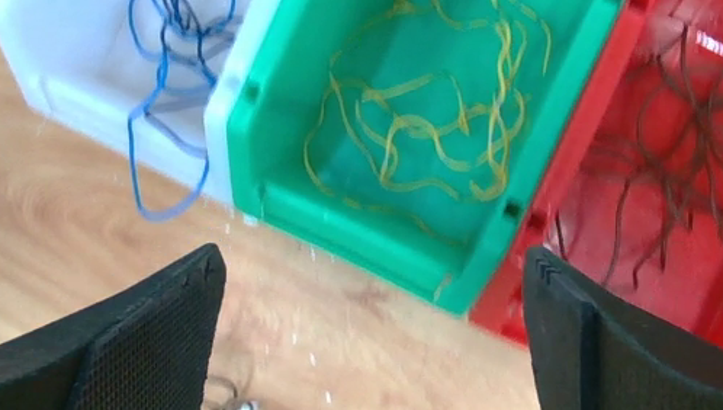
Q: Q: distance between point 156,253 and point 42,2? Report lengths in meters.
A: about 0.137 metres
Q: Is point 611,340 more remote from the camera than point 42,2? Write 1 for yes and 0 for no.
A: 0
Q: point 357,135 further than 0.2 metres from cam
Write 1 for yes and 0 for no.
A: 1
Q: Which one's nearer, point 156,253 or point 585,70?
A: point 585,70
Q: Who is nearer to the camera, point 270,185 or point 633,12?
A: point 633,12
